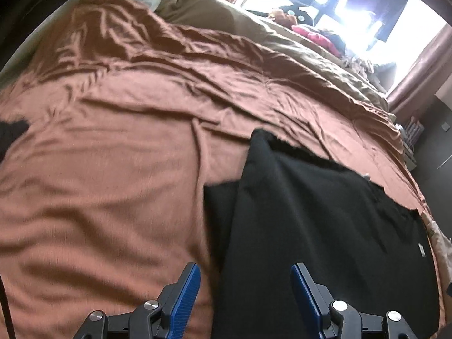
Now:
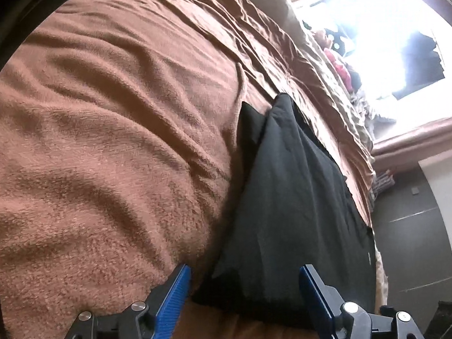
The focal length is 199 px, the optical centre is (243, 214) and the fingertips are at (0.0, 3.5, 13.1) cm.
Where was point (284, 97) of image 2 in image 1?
[255, 142]
